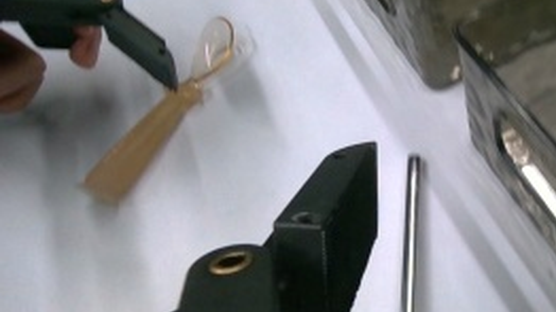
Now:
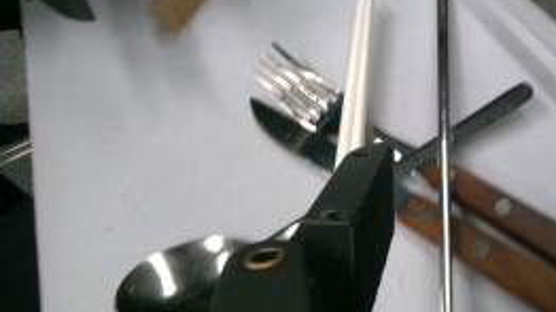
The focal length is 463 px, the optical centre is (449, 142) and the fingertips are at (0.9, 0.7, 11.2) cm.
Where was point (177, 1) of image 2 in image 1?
[116, 174]
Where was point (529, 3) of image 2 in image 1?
[509, 201]
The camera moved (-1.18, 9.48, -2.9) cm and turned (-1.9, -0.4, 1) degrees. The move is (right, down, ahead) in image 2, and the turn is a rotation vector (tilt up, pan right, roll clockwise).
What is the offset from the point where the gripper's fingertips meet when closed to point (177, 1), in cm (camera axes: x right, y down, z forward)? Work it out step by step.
Match in image 1: (116, 174)
Lens distortion: small
Corrected for the turn = (116, 174) rotated by (1.9, 0.4, -1) degrees = (122, 164)
Disparity in y = 164 - 1 = 163 px
Pixels from centre = 164 - 142 = 22 px
Depth = (focal length · move down - pixels from centre · move ahead) / disparity = (463 · 9.48 - 22 · (-2.9)) / 163 = (4389.24 - (-63.8)) / 163 = 4453.04 / 163 = 27.3 cm
Right of the camera ≈ -16.2 cm
Down from the camera ≈ -8.4 cm
Offset = (right, down, depth) - fingertips = (-16.2, -8.4, 27.3) - (0.9, 0.7, 11.2) = (-17.1, -9.1, 16.1) cm
Between the fingers? no
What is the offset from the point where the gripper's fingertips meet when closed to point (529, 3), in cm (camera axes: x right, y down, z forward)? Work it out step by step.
Match in image 1: (509, 201)
Lens distortion: small
Corrected for the turn = (509, 201) rotated by (1.9, 0.4, -1) degrees = (513, 184)
Disparity in y = 184 - 3 = 181 px
Pixels from centre = 184 - 142 = 42 px
Depth = (focal length · move down - pixels from centre · move ahead) / disparity = (463 · 9.48 - 42 · (-2.9)) / 181 = (4389.24 - (-121.8)) / 181 = 4511.04 / 181 = 24.9 cm
Right of the camera = (x - centre x) · depth / focal length = (529 - 449) · 24.9 / 463 = 4.3 cm
Down from the camera = (y - centre y) · depth / focal length = (3 - 142) · 24.9 / 463 = -7.5 cm
Offset = (right, down, depth) - fingertips = (4.3, -7.5, 24.9) - (0.9, 0.7, 11.2) = (3.4, -8.2, 13.7) cm
Between the fingers? no
